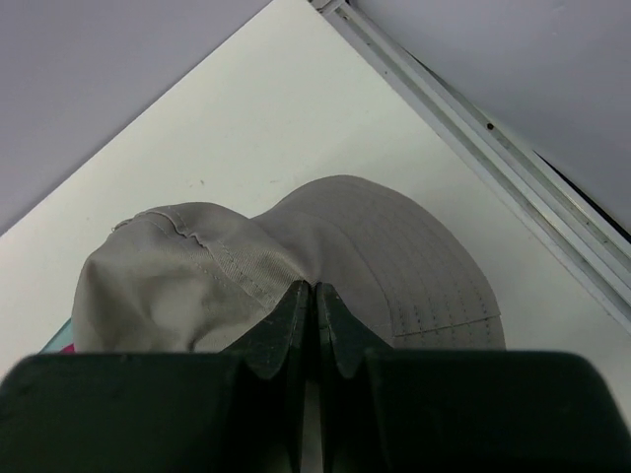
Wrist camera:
distance from the surface at <296, 83> to the surface at <264, 348> - 19 inches
camera depth of the surface at <409, 126> - 17 inches
the surface at <409, 126> / the surface at <558, 302> distance - 9 inches
camera depth of the surface at <347, 200> - 8 inches
nearest to cam (the surface at <374, 192>|the surface at <296, 83>) - the surface at <374, 192>
lens-to-surface at <264, 348> distance - 3 inches
the surface at <558, 302> or the surface at <232, 251> in front - the surface at <232, 251>
